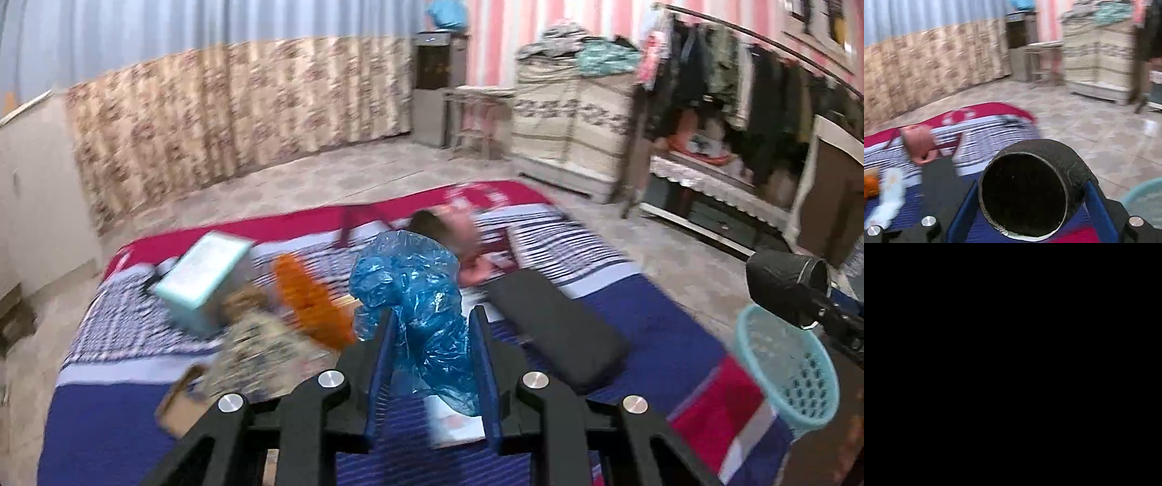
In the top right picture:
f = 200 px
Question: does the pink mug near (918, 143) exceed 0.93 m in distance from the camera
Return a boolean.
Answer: false

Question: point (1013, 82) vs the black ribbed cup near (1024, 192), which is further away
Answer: point (1013, 82)

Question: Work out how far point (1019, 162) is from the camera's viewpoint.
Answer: 0.12 m

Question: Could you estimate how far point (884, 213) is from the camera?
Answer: 0.26 m

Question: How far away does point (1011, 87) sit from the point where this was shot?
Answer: 2.62 m

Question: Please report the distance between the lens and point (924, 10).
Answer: 2.04 m

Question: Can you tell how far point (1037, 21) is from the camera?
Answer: 2.60 m

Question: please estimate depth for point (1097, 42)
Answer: 1.66 m

